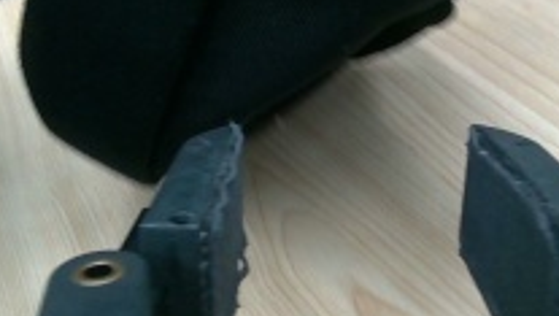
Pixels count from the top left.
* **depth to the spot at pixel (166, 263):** 7.3 centimeters
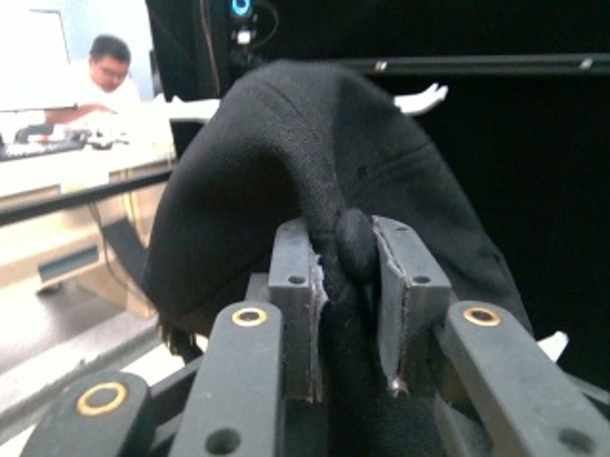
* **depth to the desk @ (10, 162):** 141.3 centimeters
